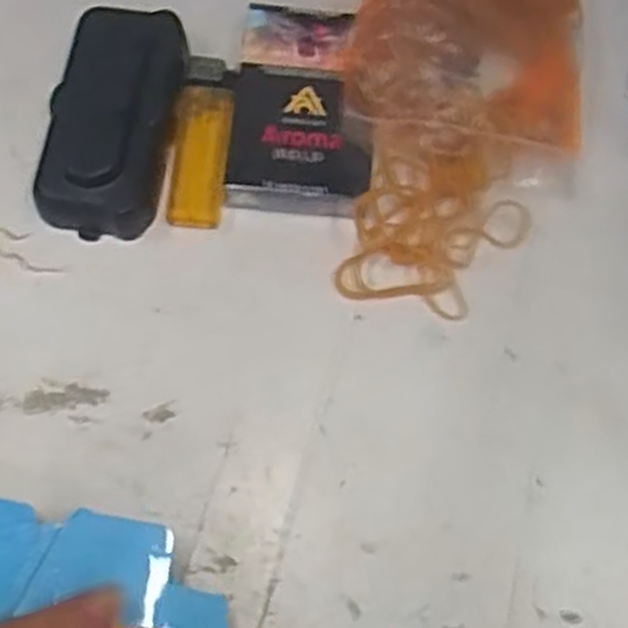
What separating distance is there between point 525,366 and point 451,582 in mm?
92

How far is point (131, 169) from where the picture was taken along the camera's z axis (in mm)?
369

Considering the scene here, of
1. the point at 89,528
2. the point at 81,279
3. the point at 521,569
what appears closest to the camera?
the point at 89,528

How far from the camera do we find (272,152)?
0.38m

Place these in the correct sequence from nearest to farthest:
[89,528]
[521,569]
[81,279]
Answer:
[89,528] → [521,569] → [81,279]

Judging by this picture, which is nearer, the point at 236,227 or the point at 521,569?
the point at 521,569

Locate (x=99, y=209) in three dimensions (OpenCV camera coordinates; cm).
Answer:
(-8.9, -4.4, 37.3)

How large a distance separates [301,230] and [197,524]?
0.13 m

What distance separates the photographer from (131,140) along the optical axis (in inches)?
14.50

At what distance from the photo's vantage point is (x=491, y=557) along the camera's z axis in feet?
1.11

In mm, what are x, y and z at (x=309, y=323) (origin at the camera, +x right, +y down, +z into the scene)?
(-2, 4, 369)

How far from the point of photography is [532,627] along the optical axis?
12.98 inches

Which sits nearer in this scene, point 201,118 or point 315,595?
point 315,595

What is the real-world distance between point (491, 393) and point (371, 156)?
4.33 inches

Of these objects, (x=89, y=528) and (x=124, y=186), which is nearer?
(x=89, y=528)

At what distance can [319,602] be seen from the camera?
0.33m

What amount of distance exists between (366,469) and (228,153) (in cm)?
14.3

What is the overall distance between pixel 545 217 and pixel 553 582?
15.2 centimetres

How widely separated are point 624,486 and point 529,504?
1.54 inches

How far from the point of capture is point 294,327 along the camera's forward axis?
369 millimetres

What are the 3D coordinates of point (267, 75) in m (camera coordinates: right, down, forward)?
(-0.021, -0.106, 0.396)

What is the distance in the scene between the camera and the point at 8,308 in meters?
0.37

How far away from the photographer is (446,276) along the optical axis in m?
0.38
